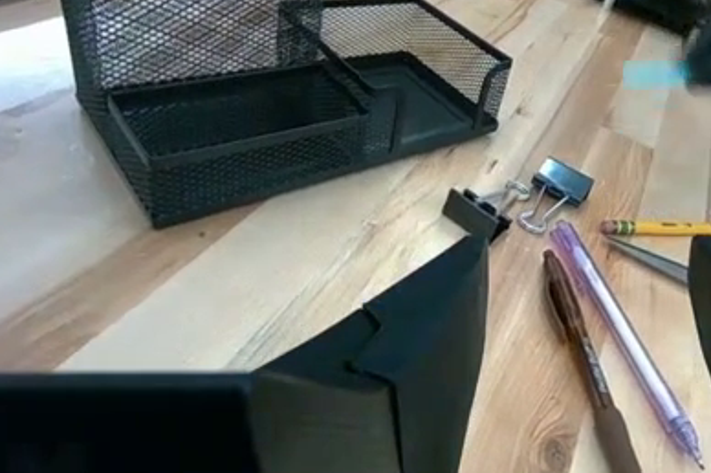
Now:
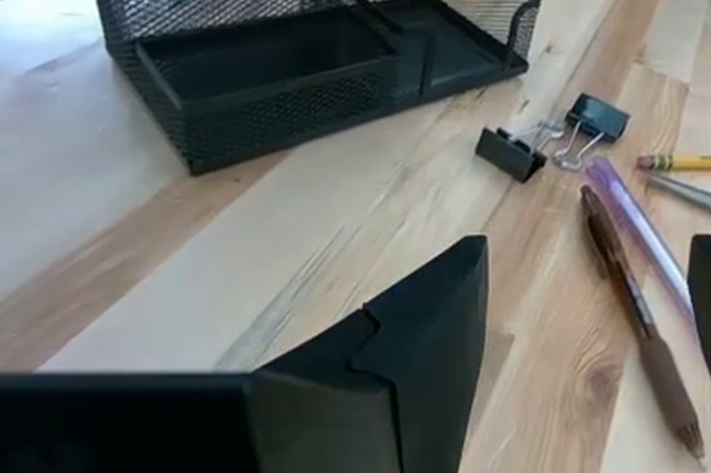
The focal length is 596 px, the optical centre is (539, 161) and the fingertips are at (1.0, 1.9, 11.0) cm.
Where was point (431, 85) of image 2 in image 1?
[401, 143]
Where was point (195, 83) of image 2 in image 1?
[163, 137]
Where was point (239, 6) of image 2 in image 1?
[211, 59]
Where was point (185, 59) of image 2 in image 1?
[155, 112]
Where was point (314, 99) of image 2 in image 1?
[283, 156]
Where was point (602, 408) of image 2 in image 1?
out of view
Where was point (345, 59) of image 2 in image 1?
[316, 116]
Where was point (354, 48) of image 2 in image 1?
[325, 105]
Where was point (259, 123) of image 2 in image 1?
[225, 178]
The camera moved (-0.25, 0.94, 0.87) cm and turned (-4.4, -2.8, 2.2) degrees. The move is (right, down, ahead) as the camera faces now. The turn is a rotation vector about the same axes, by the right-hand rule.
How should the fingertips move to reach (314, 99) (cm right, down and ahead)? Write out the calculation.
In image 1: (283, 156)
Lens distortion: small
With the camera's turn undone = (283, 156) rotated by (4.4, 2.8, -2.2) degrees = (315, 120)
Shift in y = 120 - 99 = 21 px
Pixels from centre = 120 - 161 = -41 px
Depth = (focal length × move down - pixels from centre × move ahead) / shift = (596 × 0.94 - (-41) × 0.87) / 21 = (560.24 - (-35.67)) / 21 = 595.91 / 21 = 28.4 cm
Right of the camera = (x - centre x) × depth / focal length = (314 - 539) × 28.4 / 596 = -10.7 cm
Down from the camera = (y - centre y) × depth / focal length = (99 - 161) × 28.4 / 596 = -3.0 cm
Offset = (right, down, depth) - fingertips = (-10.7, -3.0, 28.4) - (1.0, 1.9, 11.0) = (-11.7, -4.9, 17.4) cm
Between the fingers? no
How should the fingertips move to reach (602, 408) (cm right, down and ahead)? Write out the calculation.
In image 1: out of view, so can't triangulate
Depth by eye ≈ 21.9 cm
Right of the camera = (x - centre x) × depth / focal length = (602 - 539) × 21.9 / 596 = 2.3 cm
Down from the camera = (y - centre y) × depth / focal length = (408 - 161) × 21.9 / 596 = 9.1 cm
Offset = (right, down, depth) - fingertips = (2.3, 9.1, 21.9) - (1.0, 1.9, 11.0) = (1.3, 7.2, 10.9) cm
Between the fingers? no
